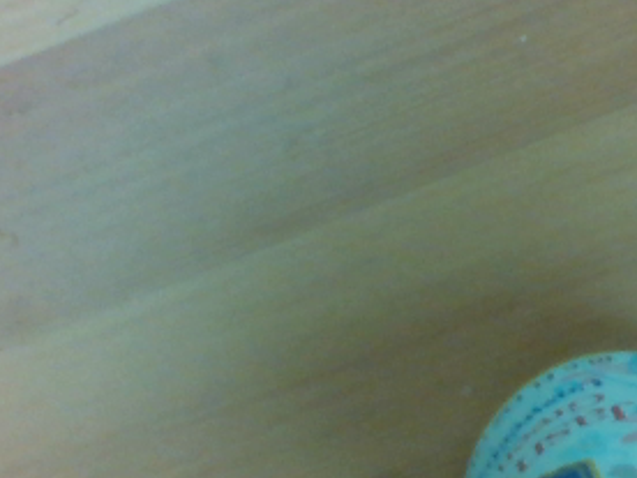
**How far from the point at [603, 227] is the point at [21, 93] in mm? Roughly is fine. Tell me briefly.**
Roughly 97 millimetres in a straight line.

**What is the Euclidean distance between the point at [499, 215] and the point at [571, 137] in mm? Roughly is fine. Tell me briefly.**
Roughly 18 millimetres.

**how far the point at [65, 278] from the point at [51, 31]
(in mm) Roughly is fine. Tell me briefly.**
approx 40 millimetres

